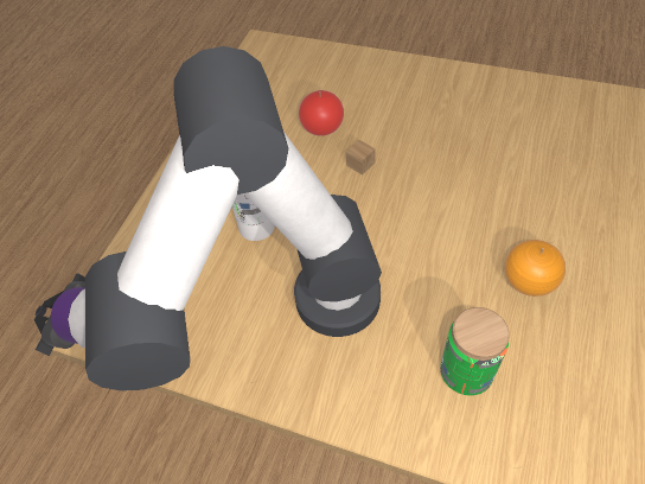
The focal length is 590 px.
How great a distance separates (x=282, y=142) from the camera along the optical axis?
530 mm

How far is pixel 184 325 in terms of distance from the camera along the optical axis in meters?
0.57

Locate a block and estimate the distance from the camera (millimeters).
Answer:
(361, 157), 999 millimeters

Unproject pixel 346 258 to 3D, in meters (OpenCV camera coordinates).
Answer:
(0.029, 0.019, 0.707)

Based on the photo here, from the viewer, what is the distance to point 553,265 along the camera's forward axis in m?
0.82

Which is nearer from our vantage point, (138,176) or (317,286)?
(317,286)

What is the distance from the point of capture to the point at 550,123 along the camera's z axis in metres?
1.07

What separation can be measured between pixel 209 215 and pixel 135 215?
0.50 meters

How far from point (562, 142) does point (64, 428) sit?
1.47 m

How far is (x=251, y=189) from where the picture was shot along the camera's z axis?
56.8cm

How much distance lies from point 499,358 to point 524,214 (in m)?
0.33

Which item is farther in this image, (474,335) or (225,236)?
(225,236)

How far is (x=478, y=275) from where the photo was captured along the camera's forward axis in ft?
2.93

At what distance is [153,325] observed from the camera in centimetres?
53.0

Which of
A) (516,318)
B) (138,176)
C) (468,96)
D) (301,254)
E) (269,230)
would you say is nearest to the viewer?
(301,254)

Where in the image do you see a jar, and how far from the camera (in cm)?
(474, 350), 69.2 cm

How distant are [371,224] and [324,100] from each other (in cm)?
24.2

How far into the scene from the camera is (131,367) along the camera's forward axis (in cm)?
54.4

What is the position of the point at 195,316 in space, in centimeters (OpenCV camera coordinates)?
(-19.1, 11.1, 87.7)
